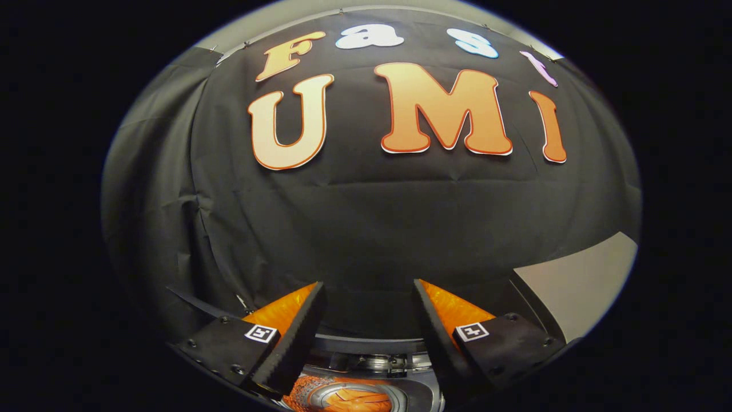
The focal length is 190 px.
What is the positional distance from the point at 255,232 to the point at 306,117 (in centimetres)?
47.2

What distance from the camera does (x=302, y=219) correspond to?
522 mm

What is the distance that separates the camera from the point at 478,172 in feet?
1.328

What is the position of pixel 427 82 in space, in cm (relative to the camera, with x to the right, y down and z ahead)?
(14.7, -38.9, 35.1)

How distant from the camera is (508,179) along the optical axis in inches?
15.49

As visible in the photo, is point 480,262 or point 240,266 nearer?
point 480,262

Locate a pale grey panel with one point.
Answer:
[577, 281]

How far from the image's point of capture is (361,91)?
0.390 m

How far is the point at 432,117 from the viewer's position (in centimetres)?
38.2

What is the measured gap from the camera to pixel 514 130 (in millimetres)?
347

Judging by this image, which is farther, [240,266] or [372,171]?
[240,266]

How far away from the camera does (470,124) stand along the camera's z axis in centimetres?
37.0

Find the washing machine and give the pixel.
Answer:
(372, 366)

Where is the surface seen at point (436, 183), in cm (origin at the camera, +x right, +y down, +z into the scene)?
(16.0, -8.4, 43.1)

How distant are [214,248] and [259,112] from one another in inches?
22.79

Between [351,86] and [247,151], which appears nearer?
[351,86]

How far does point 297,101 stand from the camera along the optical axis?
1.386 feet

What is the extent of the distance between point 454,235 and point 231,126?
0.847m

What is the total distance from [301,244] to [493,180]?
0.590m
